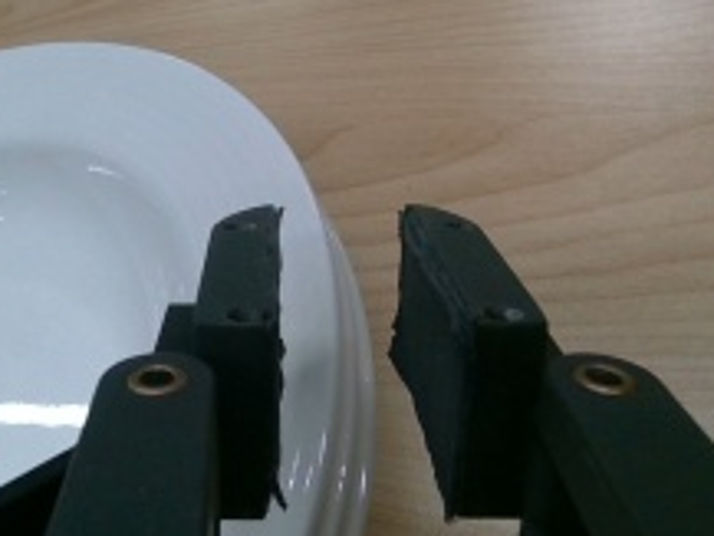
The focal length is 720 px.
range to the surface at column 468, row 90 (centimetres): 22
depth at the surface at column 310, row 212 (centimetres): 13
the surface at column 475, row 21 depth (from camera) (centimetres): 24
